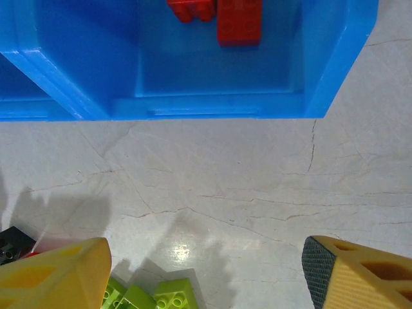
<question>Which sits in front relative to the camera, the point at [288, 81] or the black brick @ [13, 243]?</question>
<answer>the point at [288, 81]</answer>
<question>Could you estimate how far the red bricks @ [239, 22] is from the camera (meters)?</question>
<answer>0.181 m</answer>
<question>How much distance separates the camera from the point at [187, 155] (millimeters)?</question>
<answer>230 mm</answer>
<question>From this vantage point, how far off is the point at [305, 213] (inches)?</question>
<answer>8.7 in</answer>
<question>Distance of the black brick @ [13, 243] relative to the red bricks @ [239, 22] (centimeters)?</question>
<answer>30.5 cm</answer>
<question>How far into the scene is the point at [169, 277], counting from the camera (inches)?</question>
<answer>10.1 in</answer>
